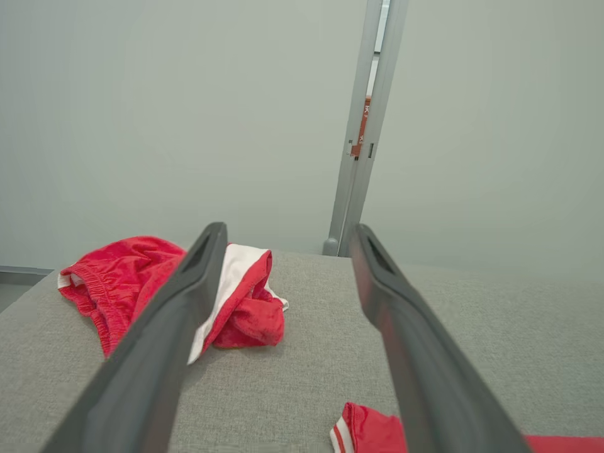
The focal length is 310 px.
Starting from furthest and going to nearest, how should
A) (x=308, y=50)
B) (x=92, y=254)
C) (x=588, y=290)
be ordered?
1. (x=308, y=50)
2. (x=588, y=290)
3. (x=92, y=254)

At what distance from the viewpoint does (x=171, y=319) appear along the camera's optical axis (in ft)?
0.231

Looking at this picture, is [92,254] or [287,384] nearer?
[287,384]

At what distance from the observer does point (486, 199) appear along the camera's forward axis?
2.708 feet

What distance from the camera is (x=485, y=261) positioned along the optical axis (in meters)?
0.910

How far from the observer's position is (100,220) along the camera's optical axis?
78.6 centimetres

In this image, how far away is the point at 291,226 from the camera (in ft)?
2.729

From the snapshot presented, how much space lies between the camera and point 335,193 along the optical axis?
798 millimetres

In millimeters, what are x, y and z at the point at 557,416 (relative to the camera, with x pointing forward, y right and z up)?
(291, 233, -174)

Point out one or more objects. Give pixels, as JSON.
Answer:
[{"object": "crumpled garment", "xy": [140, 273]}]

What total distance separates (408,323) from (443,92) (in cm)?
76.9

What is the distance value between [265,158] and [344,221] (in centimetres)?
26.8

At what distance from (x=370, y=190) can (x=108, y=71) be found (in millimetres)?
676

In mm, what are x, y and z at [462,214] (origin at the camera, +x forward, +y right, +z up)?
(841, 421, 32)

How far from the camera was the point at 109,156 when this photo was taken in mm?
716

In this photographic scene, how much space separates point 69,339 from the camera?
29.7 cm

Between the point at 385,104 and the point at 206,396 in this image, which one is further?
the point at 385,104

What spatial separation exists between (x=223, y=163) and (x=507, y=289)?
0.621 m
